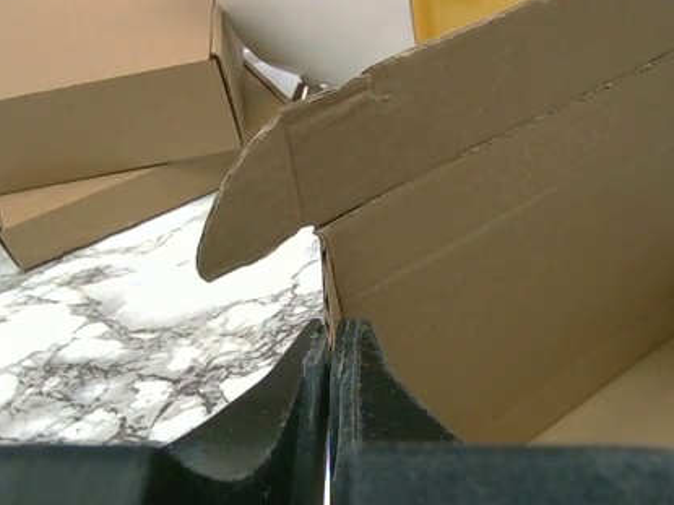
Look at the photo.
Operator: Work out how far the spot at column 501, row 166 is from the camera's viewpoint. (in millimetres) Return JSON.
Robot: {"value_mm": 159}
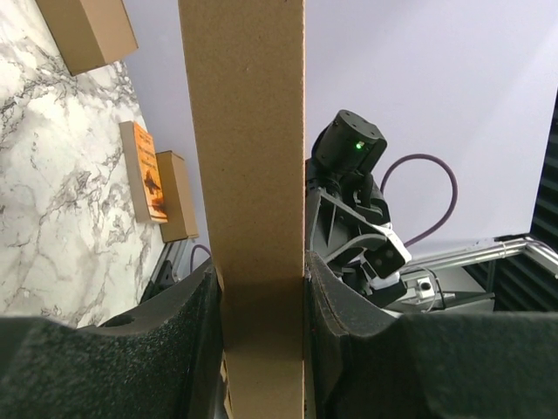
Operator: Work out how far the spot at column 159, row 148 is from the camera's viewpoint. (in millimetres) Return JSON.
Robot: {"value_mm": 776}
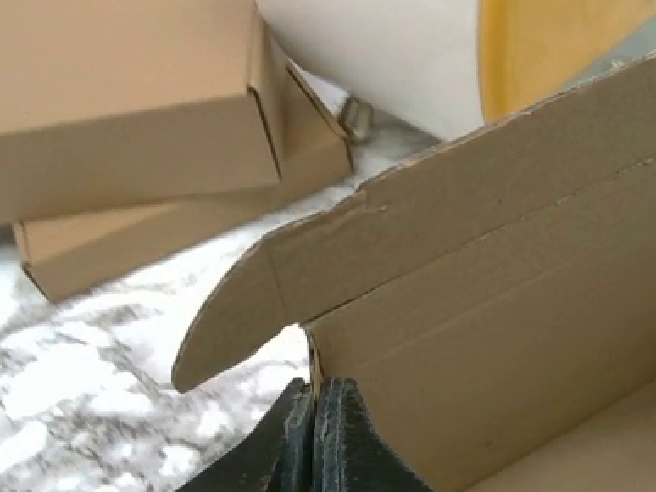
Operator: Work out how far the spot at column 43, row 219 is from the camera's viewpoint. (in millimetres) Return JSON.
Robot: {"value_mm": 400}
